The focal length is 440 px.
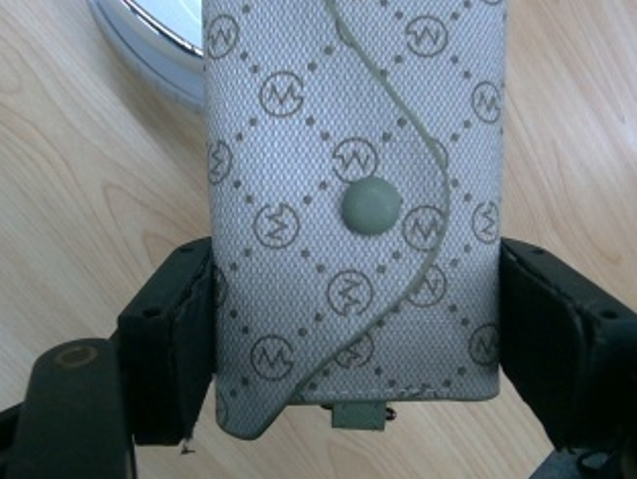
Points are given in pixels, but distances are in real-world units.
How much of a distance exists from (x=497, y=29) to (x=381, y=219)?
39mm

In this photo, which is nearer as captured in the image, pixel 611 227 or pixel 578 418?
pixel 578 418

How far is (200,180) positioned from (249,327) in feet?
0.497

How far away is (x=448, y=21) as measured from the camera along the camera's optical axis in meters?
0.075

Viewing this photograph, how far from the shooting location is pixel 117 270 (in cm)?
20.4

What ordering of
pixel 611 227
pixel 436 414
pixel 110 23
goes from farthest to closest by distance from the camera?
pixel 611 227 > pixel 436 414 > pixel 110 23

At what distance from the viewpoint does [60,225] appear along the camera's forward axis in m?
0.197

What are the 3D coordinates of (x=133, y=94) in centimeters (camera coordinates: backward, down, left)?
(-20.4, -6.7, 8.6)

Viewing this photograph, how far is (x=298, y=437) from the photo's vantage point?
9.24 inches

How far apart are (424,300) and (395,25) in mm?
47

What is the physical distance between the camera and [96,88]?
200mm

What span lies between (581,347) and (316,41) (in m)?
0.063

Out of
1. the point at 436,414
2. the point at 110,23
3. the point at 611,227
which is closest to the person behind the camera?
the point at 110,23

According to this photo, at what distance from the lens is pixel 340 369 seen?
0.077m

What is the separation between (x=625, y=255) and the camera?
302 mm

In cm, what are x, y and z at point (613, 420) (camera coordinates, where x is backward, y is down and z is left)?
(-6.6, 2.7, -4.4)

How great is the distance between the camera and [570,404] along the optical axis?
6.6cm

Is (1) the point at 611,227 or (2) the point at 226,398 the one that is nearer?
(2) the point at 226,398

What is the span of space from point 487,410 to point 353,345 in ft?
0.774

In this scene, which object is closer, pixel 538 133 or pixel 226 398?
pixel 226 398

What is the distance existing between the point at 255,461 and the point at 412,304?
0.623 feet

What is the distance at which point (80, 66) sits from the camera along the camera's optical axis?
0.197 meters

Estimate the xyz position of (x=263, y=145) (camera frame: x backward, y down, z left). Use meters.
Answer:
(-0.075, -0.016, 0.009)
